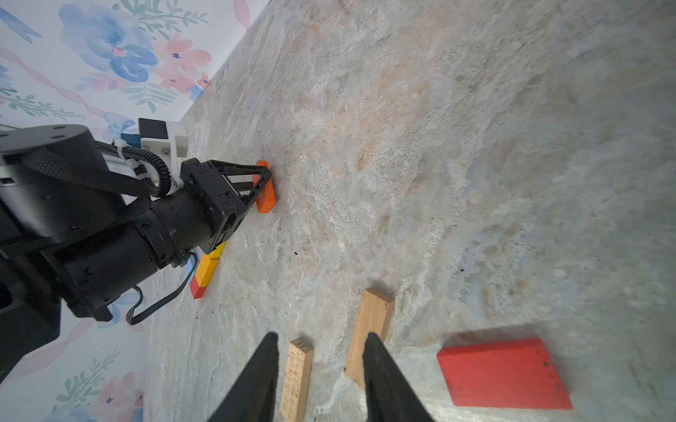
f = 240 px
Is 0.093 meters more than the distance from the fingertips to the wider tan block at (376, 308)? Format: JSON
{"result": false}
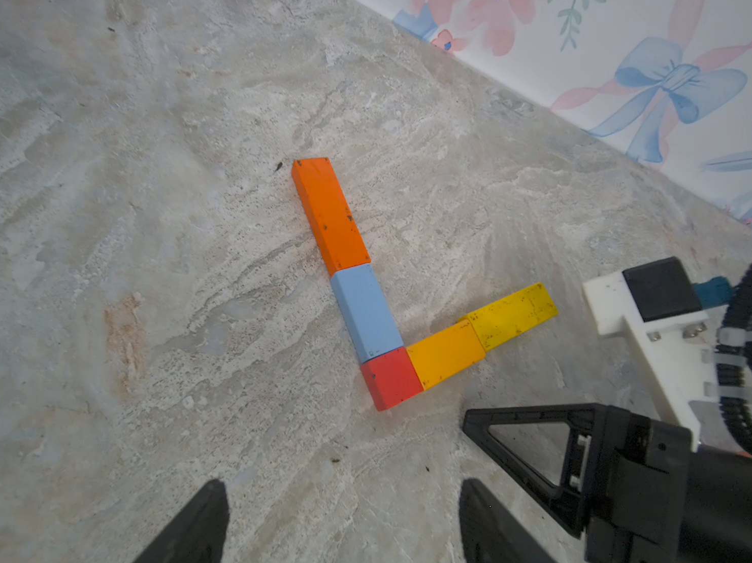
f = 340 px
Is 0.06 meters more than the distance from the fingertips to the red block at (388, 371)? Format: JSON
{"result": false}
